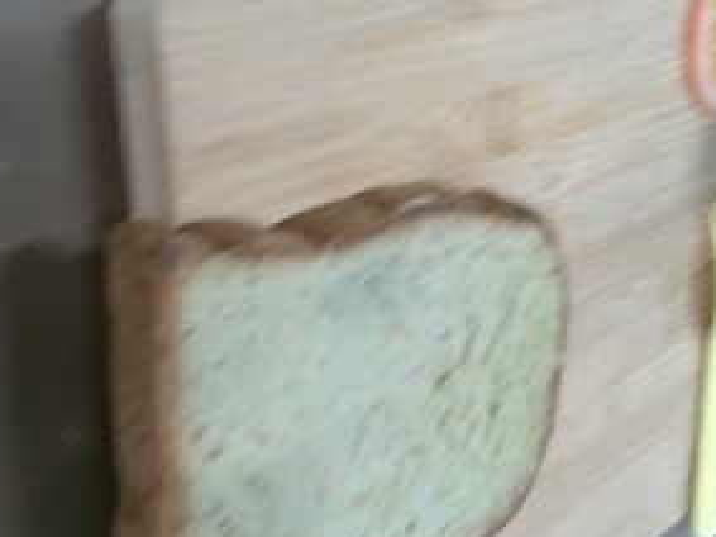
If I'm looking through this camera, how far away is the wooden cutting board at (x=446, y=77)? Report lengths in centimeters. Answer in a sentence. The estimated depth of the wooden cutting board at (x=446, y=77) from the camera is 25.3 centimeters.
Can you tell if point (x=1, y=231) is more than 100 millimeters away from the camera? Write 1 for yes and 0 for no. 1
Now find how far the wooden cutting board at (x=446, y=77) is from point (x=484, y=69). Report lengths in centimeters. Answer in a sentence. The direct distance between point (x=484, y=69) and the wooden cutting board at (x=446, y=77) works out to 1.5 centimeters.
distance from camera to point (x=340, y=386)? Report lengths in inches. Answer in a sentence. Point (x=340, y=386) is at a depth of 8.8 inches.
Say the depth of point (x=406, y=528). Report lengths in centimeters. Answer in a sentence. Point (x=406, y=528) lies at roughly 25.5 centimeters from the camera.
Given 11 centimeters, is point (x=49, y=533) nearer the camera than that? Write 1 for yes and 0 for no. 0
